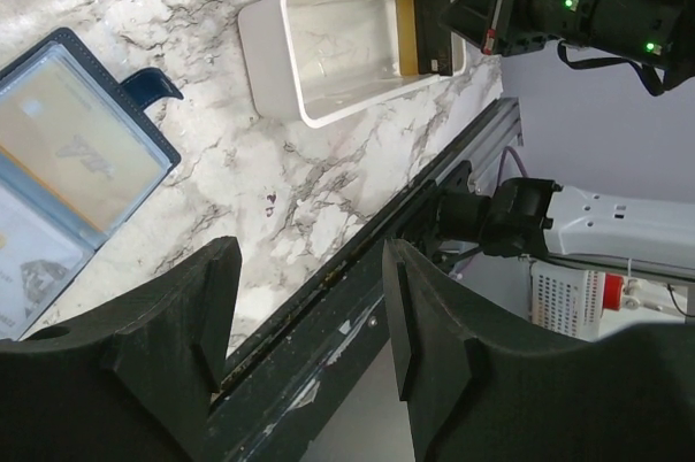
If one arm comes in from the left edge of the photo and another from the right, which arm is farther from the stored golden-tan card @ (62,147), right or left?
right
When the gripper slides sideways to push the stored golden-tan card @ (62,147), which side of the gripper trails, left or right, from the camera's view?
right
